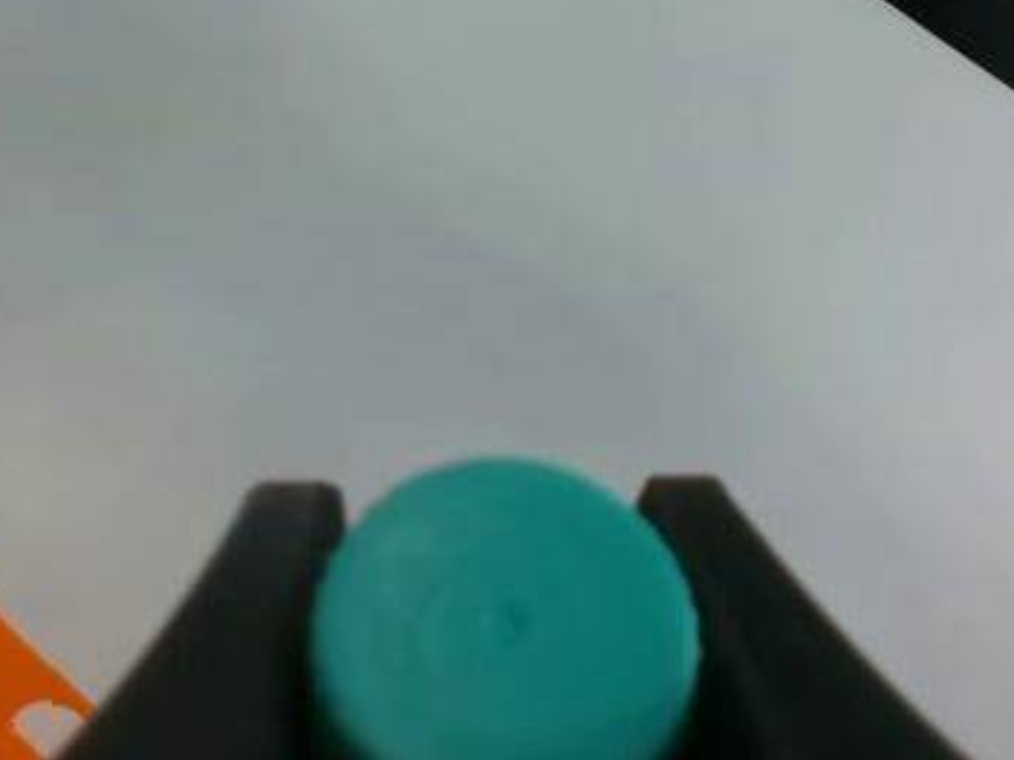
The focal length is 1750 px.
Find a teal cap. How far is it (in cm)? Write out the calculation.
Position in the image: (501, 616)
Opposite edges: (313, 660), (697, 660)
Span in pixels = 697 - 313 = 384 px
Actual span ~ 2.1 cm
Distance = focal length * actual span / span in pixels = 1750 * 2.1 / 384 = 9.6 cm
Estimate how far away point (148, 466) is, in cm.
45.0
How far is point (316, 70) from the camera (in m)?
0.546
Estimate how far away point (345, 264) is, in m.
0.504
